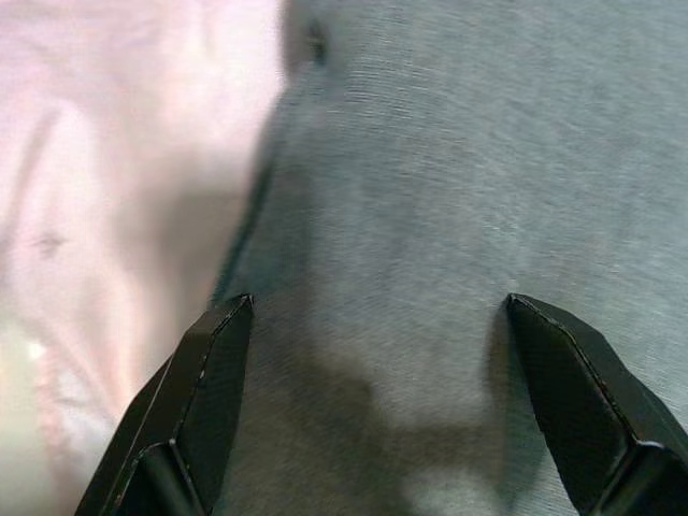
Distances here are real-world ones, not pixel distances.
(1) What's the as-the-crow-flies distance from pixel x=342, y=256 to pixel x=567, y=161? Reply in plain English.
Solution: 0.063 m or so.
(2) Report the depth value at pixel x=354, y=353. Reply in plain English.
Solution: 0.106 m, roughly.
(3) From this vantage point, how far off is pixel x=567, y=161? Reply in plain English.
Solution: It's about 0.112 m away.
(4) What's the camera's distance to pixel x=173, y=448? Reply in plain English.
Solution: About 0.066 m.
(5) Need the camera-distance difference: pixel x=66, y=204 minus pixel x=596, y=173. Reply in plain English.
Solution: It's 0.064 m farther away.
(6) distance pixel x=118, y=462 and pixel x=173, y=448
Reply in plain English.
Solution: About 0.008 m, straight-line.
